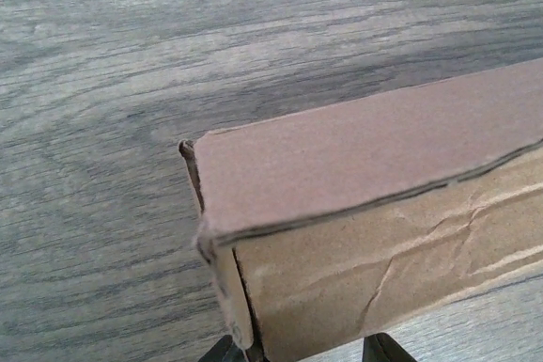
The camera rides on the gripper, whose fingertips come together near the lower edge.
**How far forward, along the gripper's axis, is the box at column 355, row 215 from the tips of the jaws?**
1.4 centimetres.

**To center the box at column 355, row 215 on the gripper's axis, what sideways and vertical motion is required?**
Right: 1.2 centimetres, up: 3.4 centimetres.

